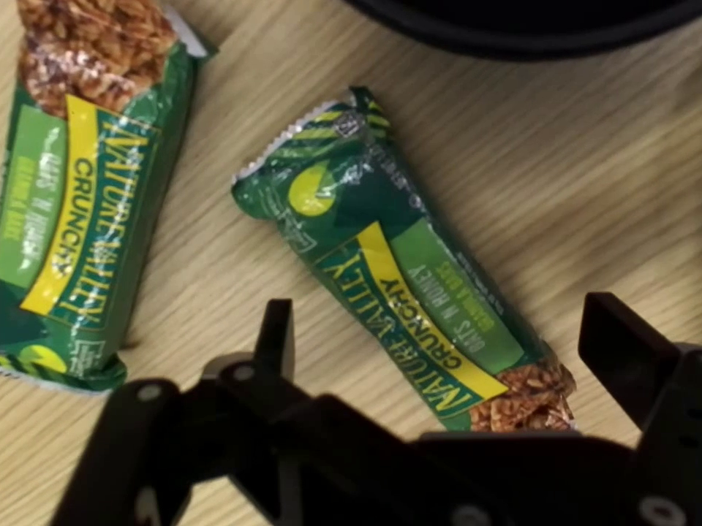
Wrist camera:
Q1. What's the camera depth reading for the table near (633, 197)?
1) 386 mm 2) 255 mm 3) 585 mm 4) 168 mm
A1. 4) 168 mm

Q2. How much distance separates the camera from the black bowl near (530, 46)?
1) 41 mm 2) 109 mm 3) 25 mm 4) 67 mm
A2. 2) 109 mm

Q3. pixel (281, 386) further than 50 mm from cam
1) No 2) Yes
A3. 2) Yes

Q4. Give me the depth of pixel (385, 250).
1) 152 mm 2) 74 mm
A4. 1) 152 mm

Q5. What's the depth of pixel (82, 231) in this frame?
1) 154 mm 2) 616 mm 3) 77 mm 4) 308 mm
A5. 1) 154 mm

